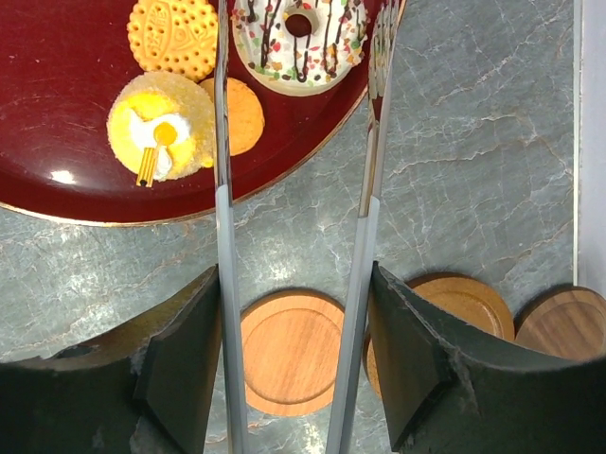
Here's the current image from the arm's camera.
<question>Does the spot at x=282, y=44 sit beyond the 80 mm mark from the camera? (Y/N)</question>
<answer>Y</answer>
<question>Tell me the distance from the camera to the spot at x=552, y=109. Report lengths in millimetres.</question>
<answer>about 269 mm</answer>
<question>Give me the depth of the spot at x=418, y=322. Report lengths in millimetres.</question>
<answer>about 93 mm</answer>
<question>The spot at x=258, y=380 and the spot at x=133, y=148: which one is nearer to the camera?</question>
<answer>the spot at x=133, y=148</answer>
